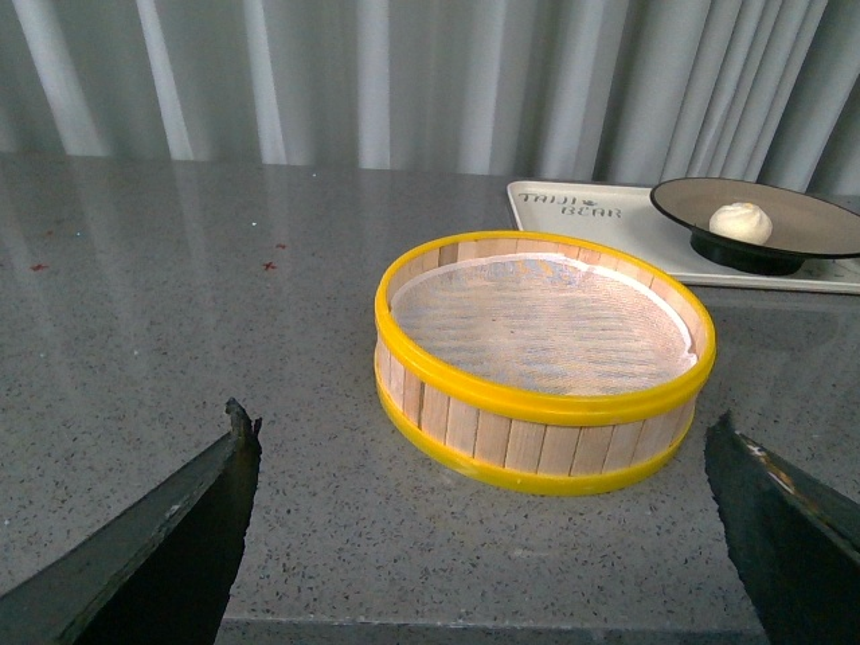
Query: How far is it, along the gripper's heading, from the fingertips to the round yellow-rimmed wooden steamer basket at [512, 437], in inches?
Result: 5 inches forward.
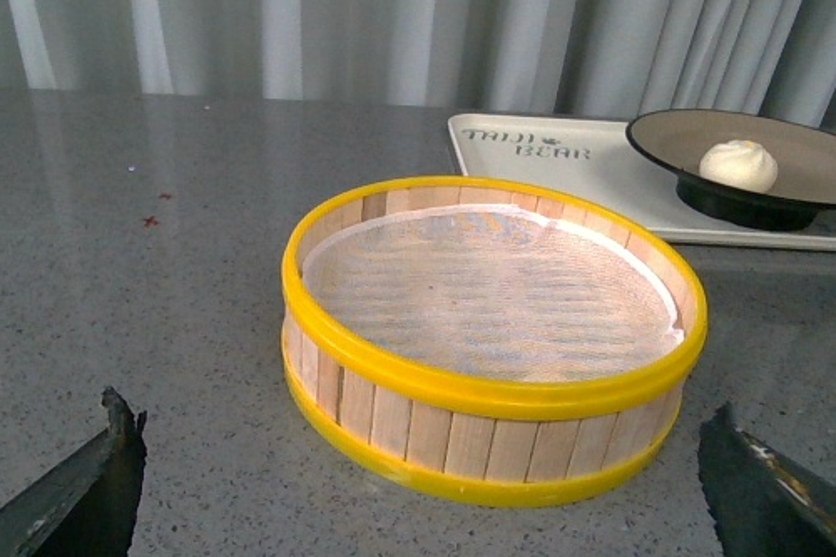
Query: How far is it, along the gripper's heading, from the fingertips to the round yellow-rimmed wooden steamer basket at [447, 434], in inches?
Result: 5 inches forward.
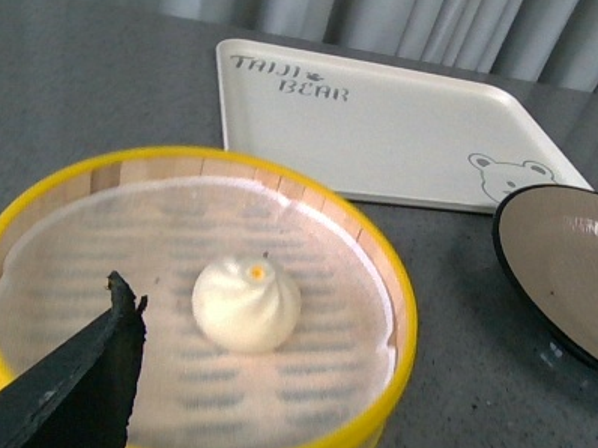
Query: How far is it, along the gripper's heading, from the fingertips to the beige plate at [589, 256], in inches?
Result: 13 inches forward.
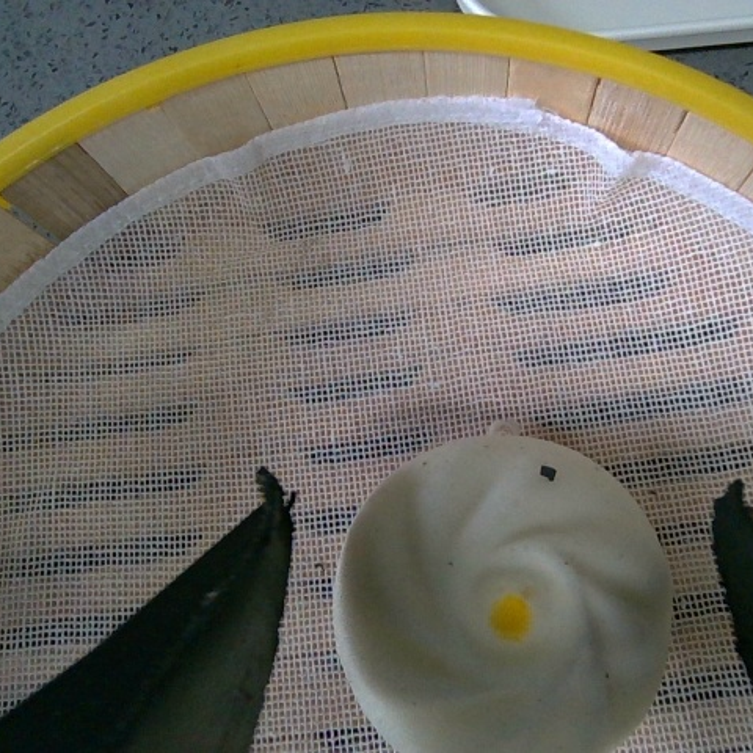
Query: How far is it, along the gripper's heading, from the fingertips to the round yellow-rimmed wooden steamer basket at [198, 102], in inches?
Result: 2 inches forward.
